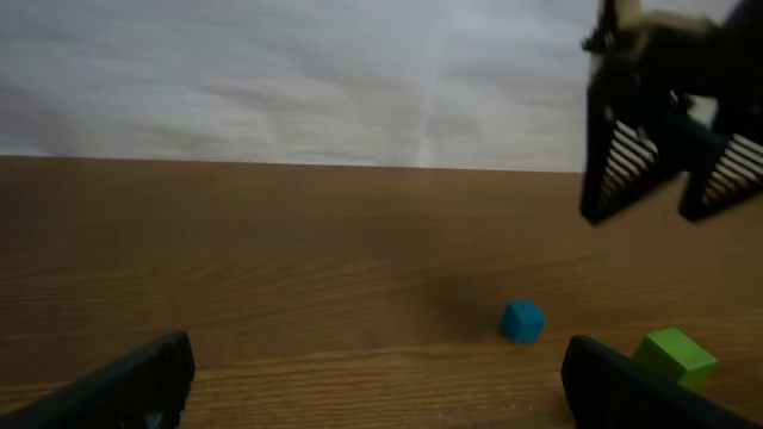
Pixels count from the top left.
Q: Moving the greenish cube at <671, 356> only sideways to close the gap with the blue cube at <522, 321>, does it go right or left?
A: Left
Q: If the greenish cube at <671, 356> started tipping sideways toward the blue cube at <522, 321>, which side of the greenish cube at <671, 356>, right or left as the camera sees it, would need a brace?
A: Left
